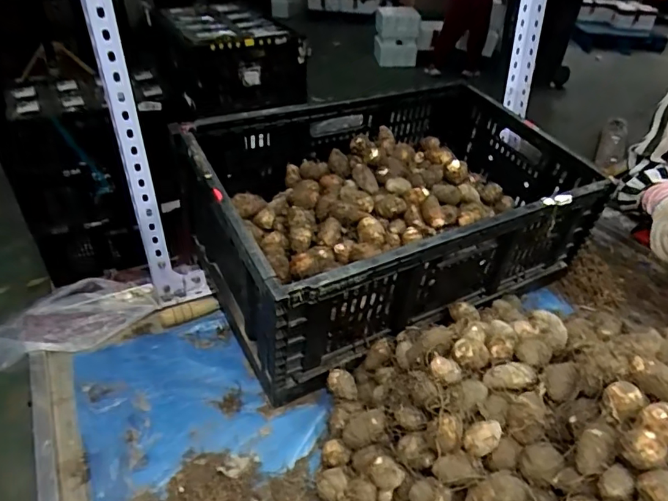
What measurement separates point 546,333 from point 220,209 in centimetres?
44.4

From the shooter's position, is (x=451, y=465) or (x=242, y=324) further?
(x=242, y=324)

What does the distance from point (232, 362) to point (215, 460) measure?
0.527 ft

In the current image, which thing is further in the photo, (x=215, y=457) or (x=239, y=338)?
(x=239, y=338)

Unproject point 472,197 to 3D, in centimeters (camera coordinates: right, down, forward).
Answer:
(25.5, -9.8, 88.2)

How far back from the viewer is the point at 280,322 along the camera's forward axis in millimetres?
551

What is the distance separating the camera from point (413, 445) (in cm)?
54.5

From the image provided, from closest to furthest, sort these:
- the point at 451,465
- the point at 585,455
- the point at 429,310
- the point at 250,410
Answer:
1. the point at 585,455
2. the point at 451,465
3. the point at 250,410
4. the point at 429,310

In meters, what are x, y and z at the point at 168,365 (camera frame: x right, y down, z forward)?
(-0.243, 0.169, 0.730)

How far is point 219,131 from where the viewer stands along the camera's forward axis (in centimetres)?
82.1

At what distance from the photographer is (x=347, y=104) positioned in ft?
2.900

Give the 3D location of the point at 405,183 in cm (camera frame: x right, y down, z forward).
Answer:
(12.9, -12.1, 87.3)

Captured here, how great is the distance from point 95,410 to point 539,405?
0.557m

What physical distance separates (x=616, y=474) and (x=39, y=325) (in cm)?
78.5

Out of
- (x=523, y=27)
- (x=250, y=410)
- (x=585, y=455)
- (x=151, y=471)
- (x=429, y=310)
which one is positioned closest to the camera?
(x=585, y=455)

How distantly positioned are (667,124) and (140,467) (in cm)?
100.6

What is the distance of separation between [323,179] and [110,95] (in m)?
0.368

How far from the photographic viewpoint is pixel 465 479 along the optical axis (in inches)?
19.97

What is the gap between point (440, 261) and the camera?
2.122ft

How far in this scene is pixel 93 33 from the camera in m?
0.609

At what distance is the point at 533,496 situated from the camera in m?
0.479

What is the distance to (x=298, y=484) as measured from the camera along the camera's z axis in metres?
0.579

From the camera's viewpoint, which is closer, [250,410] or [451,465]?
[451,465]
